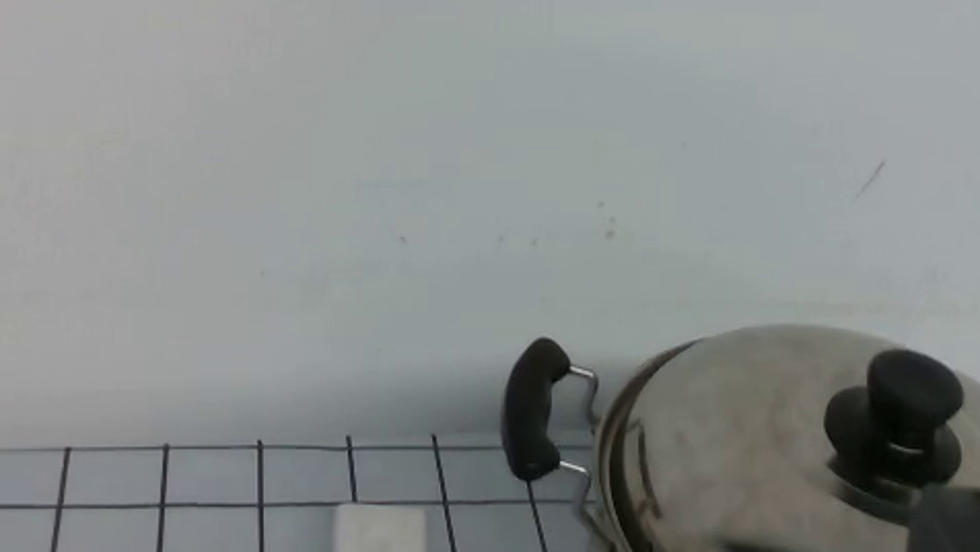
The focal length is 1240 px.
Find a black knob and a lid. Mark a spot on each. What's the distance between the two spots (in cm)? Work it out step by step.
Black knob: at (913, 390), depth ≈ 46.9 cm
Lid: at (771, 456), depth ≈ 48.6 cm
Gap in the image plane ≈ 5.7 cm
Depth gap = 48.6 - 46.9 = 1.7 cm
Distance = sqrt(gap in the image plane^2 + depth gap^2) = sqrt(5.7^2 + 1.7^2) = 5.9 cm
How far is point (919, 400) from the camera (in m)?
0.465
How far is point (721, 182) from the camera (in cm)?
66.1
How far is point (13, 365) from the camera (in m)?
0.634
